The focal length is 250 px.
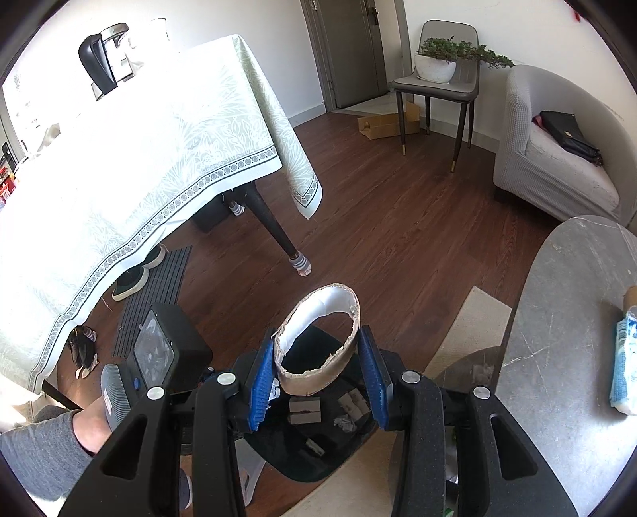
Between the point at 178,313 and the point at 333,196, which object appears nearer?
the point at 178,313

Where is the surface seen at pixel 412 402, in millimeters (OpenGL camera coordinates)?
(30, -42, -64)

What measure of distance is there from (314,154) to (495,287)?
1.213m

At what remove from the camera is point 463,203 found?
89.9 cm

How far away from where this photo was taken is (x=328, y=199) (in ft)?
3.496

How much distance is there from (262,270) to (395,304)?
1.574 feet

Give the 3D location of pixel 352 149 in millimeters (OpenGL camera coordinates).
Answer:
(209, 714, -1337)

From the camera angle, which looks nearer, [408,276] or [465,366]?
[465,366]

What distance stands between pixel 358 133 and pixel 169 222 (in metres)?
1.505

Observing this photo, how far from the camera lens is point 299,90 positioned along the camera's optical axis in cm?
162.6

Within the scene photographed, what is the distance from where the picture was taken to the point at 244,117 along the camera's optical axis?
34.5cm

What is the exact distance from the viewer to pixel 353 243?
87.4cm

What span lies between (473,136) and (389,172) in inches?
29.10

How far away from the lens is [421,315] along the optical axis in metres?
0.657

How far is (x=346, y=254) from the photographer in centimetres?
85.1

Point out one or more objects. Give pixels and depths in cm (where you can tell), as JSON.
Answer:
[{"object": "grey stone worktop", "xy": [565, 318]}, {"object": "torn cardboard ring", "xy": [319, 342]}, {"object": "beige rug", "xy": [470, 318], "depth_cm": 60.9}, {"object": "tape roll core", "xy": [631, 296]}, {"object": "blue-white packet", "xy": [625, 362]}, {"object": "wood floor", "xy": [398, 223], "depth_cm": 89.5}]

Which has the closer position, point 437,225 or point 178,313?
point 178,313

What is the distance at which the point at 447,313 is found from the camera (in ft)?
2.106
